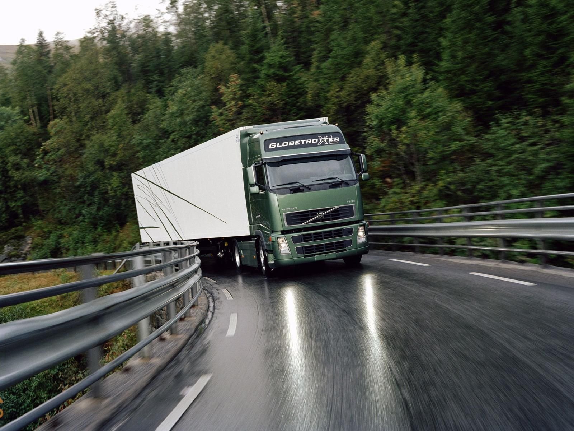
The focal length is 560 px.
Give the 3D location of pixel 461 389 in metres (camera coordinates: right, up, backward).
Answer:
(1.29, -1.29, -4.18)

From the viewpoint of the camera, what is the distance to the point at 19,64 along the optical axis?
78.0 metres

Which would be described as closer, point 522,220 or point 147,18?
point 522,220

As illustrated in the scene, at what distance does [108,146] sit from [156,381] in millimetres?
47550

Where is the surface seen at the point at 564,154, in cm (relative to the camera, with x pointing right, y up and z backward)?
(791, 172, -1608)

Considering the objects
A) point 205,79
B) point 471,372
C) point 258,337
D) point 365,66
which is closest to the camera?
point 471,372

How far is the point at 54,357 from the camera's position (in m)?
3.72

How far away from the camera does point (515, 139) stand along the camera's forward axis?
61.0ft

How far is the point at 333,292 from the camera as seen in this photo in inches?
396

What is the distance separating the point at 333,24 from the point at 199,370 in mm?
38675

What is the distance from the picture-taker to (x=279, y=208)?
12.6 metres

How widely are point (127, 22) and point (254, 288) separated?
67793 mm

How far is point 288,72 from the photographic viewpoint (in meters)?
37.6

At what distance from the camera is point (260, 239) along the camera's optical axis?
13.8m

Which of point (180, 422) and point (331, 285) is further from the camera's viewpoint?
point (331, 285)

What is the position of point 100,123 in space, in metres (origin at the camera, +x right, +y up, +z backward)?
(-18.63, 9.24, -56.44)

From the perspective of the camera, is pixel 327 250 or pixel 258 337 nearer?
pixel 258 337

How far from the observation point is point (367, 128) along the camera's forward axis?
85.5ft

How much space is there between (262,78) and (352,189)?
25.5 metres

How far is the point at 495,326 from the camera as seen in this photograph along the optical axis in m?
6.16

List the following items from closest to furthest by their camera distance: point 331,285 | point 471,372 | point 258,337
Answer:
point 471,372, point 258,337, point 331,285

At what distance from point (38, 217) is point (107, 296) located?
62.7 metres

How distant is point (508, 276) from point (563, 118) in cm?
893
